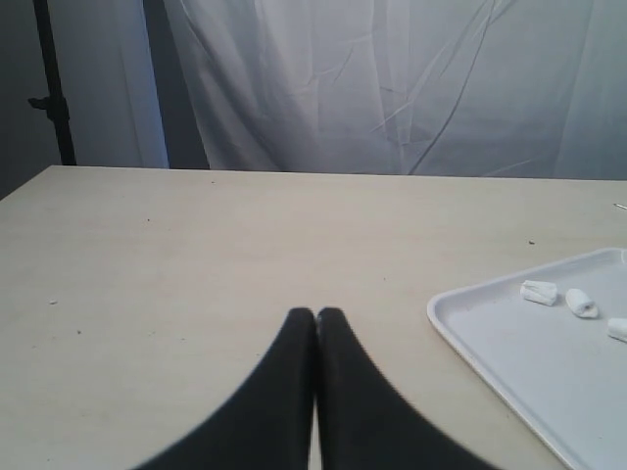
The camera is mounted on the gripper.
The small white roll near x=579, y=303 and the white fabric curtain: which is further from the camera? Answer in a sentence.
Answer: My answer is the white fabric curtain.
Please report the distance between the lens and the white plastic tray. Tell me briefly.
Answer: Looks like 35.7 cm.
